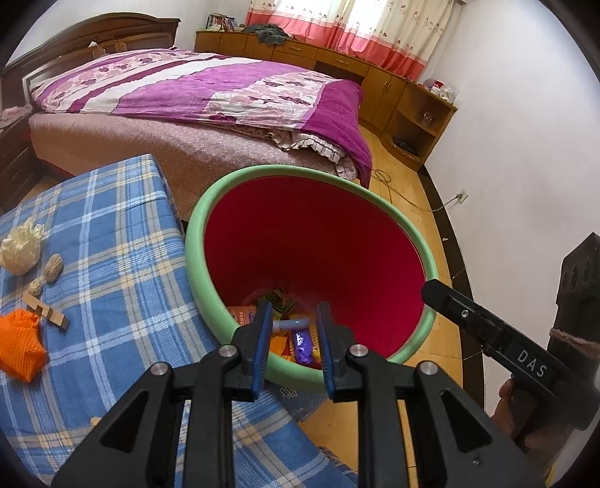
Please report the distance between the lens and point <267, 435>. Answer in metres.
0.121 meters.
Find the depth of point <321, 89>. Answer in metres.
0.943 meters.
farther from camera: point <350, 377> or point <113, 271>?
Point <113, 271>.
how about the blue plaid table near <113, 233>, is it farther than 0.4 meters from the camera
No.
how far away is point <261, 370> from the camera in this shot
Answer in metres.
0.077 meters.
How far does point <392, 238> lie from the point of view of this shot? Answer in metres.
0.277 meters.
